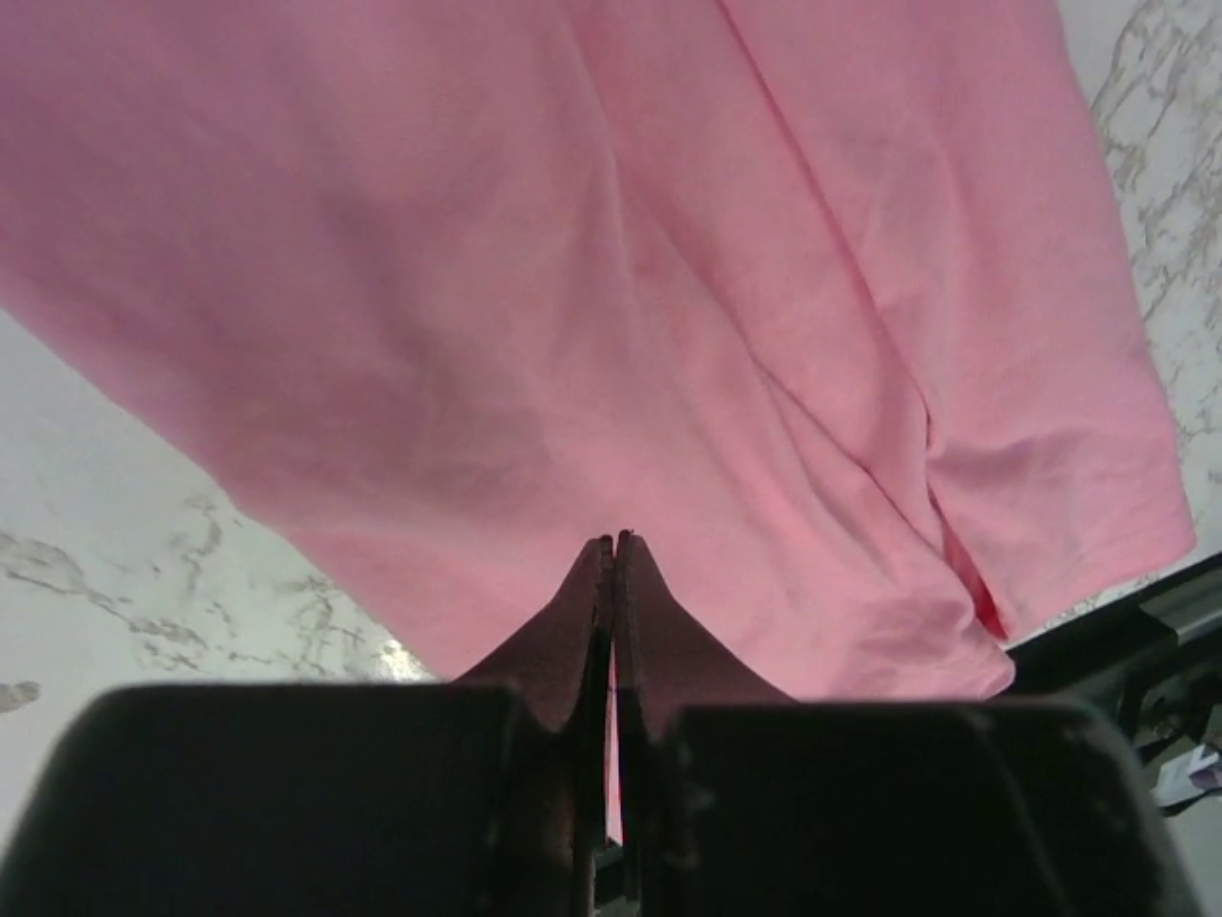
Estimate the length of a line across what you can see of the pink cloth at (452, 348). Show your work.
Actual size: about 27.8 cm
Edges: (56, 348), (1146, 348)
Size in the image = 1146 - 56 = 1090 px
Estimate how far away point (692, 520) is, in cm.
20.3
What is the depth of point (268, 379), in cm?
15.3
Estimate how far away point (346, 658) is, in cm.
19.5
